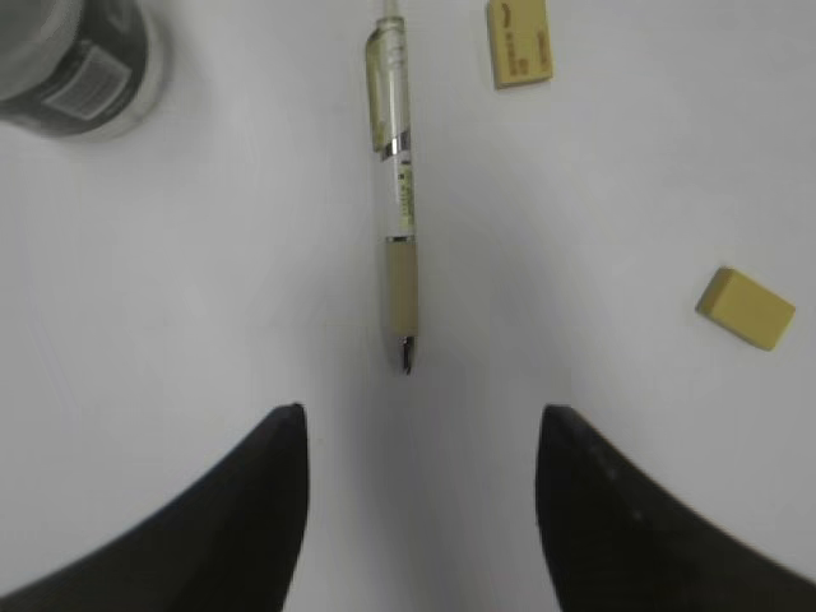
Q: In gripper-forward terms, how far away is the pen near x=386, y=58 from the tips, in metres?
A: 0.151 m forward.
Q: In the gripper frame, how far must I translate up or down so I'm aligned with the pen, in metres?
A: About 0.067 m up.
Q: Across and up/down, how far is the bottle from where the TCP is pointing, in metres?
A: Shift it 0.092 m to the left and 0.067 m up.
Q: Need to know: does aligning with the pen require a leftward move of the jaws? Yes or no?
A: yes
